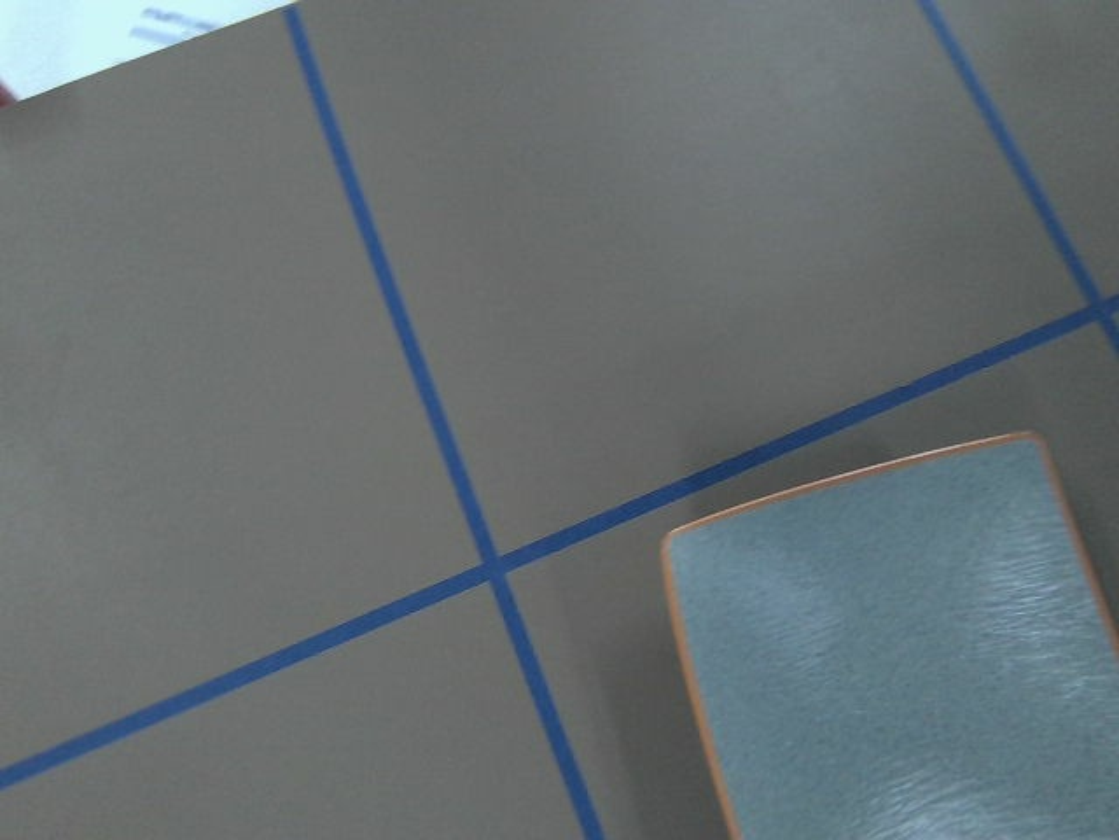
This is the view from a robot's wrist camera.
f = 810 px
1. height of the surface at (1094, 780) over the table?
Its height is 6.2 centimetres.
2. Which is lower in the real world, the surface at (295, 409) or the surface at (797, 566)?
The surface at (295, 409) is lower.
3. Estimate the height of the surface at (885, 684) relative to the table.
It's 4.7 centimetres up.
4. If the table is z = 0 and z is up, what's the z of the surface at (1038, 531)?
Its height is 5.8 centimetres.
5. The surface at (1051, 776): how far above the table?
It's 5.9 centimetres up.
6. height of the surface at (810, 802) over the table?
Its height is 5.7 centimetres.
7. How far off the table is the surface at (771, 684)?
Its height is 5.4 centimetres.
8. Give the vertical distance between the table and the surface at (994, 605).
It's 5.2 centimetres up.
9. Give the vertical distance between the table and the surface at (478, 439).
It's 0.0 centimetres up.
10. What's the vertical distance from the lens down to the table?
It's 47.3 centimetres up.
